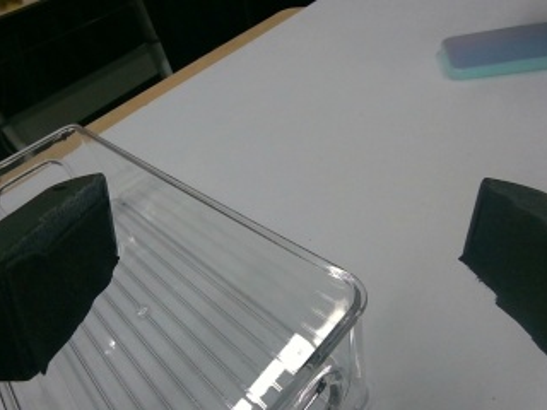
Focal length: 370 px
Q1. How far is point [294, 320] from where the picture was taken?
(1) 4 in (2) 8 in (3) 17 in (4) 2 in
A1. 2

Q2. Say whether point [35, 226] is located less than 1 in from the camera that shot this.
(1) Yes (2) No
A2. 2

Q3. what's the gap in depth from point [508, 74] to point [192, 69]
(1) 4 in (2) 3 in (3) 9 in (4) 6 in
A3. 3

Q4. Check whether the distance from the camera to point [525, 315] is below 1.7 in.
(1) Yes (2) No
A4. 2

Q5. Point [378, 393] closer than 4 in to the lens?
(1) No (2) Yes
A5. 1

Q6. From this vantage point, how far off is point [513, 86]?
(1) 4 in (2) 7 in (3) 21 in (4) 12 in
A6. 4

